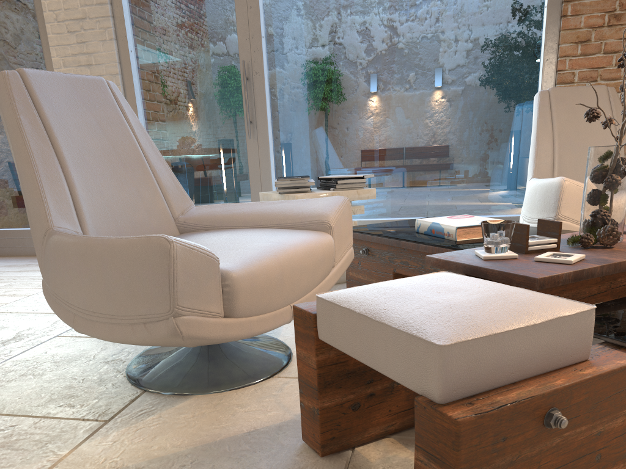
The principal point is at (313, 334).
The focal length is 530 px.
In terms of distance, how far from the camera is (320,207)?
6.31 ft

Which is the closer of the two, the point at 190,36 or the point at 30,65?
the point at 190,36

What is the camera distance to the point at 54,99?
176cm

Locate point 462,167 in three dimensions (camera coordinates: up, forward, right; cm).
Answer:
(115, 369, 103)

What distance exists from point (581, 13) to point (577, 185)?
1555mm

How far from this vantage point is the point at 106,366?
6.30ft

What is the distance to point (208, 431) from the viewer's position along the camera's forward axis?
1409mm

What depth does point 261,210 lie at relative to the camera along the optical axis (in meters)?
2.03

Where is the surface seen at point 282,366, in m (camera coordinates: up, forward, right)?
(-0.11, 1.80, -0.10)

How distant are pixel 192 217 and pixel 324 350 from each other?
1.14m

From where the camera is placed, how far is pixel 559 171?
9.82ft

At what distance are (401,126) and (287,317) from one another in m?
2.56

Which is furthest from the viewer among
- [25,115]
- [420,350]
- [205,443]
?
[25,115]

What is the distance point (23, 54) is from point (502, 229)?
426cm

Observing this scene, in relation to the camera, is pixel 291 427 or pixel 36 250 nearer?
pixel 291 427

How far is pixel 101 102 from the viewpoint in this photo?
1919 mm

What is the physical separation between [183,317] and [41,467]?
50cm

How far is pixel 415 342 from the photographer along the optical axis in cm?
84

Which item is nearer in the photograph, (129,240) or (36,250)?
(129,240)

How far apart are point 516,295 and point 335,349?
40 centimetres

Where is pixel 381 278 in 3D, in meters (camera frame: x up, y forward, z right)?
(0.25, 2.40, 0.31)

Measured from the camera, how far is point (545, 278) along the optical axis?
1230 mm

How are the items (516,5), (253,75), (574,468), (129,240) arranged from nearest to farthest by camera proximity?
(574,468), (129,240), (516,5), (253,75)
